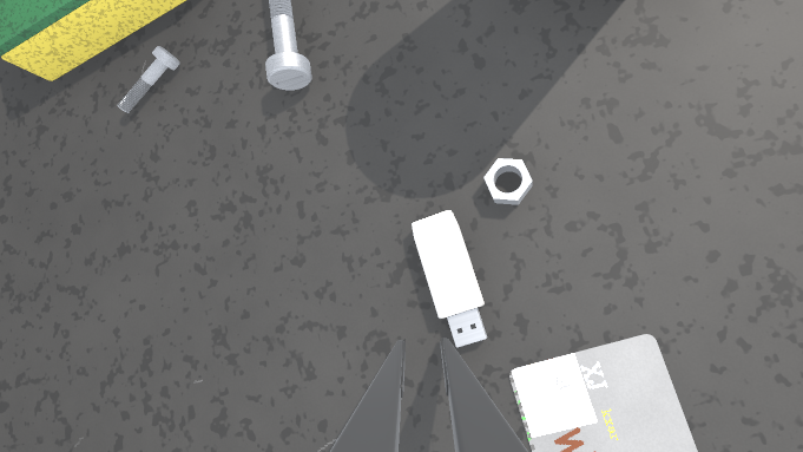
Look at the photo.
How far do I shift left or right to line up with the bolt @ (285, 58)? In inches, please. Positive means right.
-2.2
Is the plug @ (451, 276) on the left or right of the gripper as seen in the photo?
right
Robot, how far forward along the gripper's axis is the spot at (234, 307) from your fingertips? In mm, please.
28
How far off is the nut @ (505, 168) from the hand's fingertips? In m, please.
0.075
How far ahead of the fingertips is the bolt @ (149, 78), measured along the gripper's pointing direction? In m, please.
0.068
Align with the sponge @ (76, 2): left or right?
left
